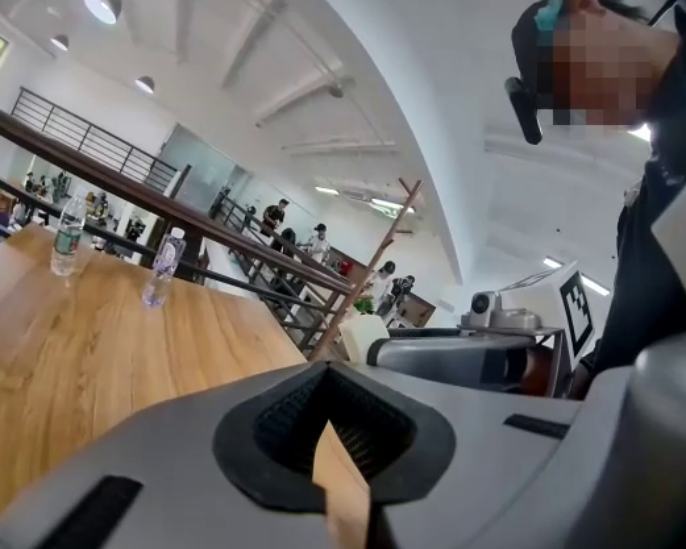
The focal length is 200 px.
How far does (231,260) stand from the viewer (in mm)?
3126

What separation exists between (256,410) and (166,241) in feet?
1.761

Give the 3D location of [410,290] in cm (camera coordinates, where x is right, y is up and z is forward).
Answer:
(145.8, -34.8, 423.2)

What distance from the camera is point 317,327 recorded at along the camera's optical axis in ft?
5.196

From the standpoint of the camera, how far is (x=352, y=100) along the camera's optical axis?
251.7cm

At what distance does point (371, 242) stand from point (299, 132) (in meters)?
3.363

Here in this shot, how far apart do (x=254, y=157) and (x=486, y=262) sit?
6.618m

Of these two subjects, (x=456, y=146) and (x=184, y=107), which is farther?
(x=184, y=107)

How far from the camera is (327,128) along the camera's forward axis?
140.60 inches

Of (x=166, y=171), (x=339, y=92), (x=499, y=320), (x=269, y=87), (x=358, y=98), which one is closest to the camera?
(x=499, y=320)

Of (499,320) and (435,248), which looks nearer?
(499,320)

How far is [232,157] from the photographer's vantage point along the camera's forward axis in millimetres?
4643

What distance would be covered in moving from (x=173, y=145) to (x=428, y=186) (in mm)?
6169

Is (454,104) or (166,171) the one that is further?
(166,171)

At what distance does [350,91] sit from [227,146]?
3984mm

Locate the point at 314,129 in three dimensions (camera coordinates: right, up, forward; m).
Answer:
(-0.612, 3.261, 3.816)

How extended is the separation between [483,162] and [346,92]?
88.43 inches

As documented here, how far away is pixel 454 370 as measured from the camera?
3.81 inches

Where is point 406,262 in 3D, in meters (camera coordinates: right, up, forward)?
(1.562, 0.286, 4.814)

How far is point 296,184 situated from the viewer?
5969 mm

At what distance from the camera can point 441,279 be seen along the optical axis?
4282mm

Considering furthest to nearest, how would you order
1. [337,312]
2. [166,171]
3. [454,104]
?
[166,171] → [454,104] → [337,312]

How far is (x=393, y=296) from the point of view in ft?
13.704
